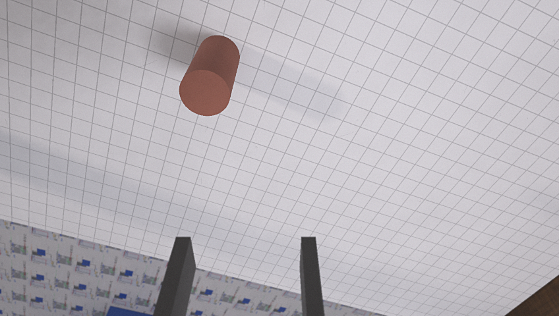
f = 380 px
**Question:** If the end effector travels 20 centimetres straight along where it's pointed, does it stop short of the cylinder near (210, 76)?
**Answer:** nope

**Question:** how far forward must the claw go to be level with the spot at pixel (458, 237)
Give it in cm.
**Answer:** 17.0 centimetres

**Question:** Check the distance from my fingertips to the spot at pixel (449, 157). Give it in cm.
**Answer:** 24.2 centimetres

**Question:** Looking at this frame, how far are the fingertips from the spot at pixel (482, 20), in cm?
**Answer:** 22.5 centimetres

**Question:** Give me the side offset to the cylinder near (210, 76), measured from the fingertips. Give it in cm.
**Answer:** left by 2.7 centimetres

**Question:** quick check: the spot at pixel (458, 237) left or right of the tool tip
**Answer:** right

